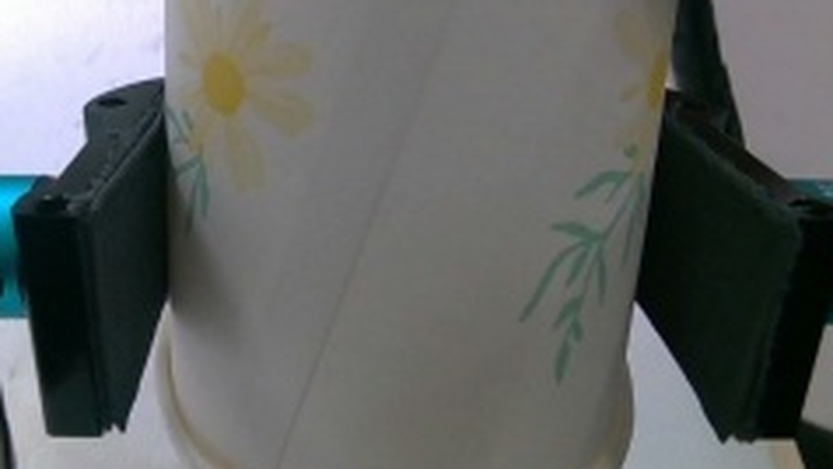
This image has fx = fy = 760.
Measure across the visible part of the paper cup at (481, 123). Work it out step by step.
Actual size ≈ 5.0 cm
Opposite edges: (171, 122), (657, 125)
Size in pixels = sqrt((657 - 171)^2 + (125 - 122)^2) = 486 px
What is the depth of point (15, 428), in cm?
18.4
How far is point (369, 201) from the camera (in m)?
0.071
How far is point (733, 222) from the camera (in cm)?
7.4
